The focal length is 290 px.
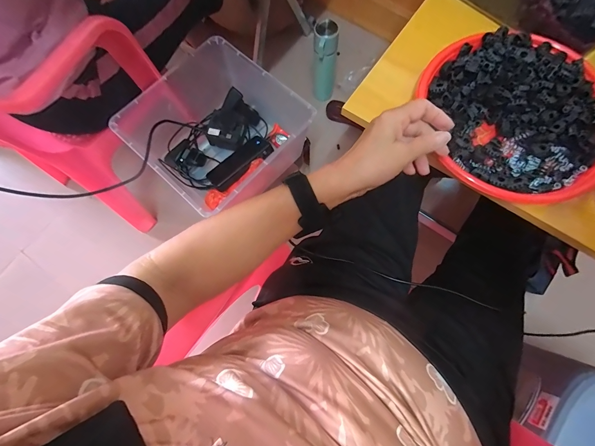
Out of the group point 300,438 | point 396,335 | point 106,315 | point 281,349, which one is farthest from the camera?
point 396,335

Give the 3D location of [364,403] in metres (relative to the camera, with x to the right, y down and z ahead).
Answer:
(0.058, 0.156, 0.247)

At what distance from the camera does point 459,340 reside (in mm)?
388

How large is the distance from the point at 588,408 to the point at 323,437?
53.4cm

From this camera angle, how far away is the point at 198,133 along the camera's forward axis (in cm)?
74.9

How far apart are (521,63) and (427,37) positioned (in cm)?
14.5

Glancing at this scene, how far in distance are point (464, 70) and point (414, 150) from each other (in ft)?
0.562

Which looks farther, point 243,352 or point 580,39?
point 580,39

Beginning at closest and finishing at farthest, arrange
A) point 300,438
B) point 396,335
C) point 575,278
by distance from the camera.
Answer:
point 300,438 < point 396,335 < point 575,278

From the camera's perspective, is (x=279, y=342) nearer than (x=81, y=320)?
No

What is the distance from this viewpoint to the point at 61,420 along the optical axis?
0.169 m

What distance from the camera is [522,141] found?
14.47 inches

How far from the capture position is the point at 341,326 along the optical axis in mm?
314

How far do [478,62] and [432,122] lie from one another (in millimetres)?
129

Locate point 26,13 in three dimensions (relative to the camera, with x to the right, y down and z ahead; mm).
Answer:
(-425, -328, 475)

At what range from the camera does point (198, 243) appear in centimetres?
29.4

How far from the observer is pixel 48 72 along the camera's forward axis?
448 millimetres

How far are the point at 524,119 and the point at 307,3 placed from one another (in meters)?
1.160

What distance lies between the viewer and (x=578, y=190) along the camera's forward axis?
33.5cm

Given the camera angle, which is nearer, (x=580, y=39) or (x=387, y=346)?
(x=387, y=346)

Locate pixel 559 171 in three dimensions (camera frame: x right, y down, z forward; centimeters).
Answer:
(31.9, -6.2, 35.4)

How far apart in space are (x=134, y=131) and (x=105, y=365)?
57.1cm

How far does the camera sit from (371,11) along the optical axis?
1.042 m
